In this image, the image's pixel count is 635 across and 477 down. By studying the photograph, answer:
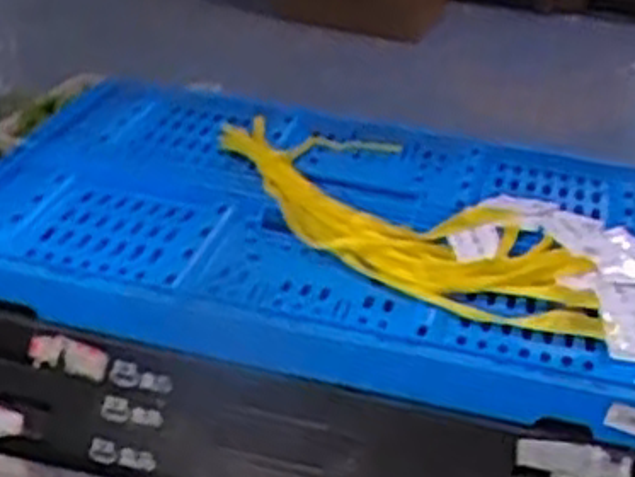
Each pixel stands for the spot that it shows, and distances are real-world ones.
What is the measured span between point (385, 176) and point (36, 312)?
30.1 cm

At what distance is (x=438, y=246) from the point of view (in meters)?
0.764

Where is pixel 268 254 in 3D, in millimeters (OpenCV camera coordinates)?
(-36, 12, 773)

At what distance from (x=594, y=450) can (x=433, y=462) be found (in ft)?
0.351

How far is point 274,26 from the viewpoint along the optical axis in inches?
98.20

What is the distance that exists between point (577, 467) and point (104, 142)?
1.570 ft

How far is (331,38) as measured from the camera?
2373 millimetres

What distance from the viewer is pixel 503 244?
0.794 metres

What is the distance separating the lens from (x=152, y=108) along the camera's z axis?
3.189 ft

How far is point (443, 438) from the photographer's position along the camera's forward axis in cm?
69.7

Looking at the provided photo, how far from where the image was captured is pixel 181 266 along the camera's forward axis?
0.752 m

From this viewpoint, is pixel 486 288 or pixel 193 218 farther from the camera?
pixel 193 218

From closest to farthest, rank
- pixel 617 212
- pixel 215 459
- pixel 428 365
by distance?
pixel 428 365 → pixel 215 459 → pixel 617 212

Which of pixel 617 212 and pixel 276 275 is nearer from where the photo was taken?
pixel 276 275

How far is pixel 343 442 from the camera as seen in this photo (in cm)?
71.8

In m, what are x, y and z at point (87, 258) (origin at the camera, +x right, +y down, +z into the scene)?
(-0.167, 0.014, 0.771)

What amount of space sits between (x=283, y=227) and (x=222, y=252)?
5.3 cm

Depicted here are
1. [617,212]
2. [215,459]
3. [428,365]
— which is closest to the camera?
[428,365]

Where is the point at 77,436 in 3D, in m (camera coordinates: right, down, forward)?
(-0.175, 0.144, 0.768)

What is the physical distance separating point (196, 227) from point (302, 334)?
0.492 feet

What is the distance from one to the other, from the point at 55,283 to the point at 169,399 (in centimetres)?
11.2

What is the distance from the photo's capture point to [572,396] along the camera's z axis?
656 mm

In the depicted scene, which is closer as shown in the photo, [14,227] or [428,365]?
[428,365]
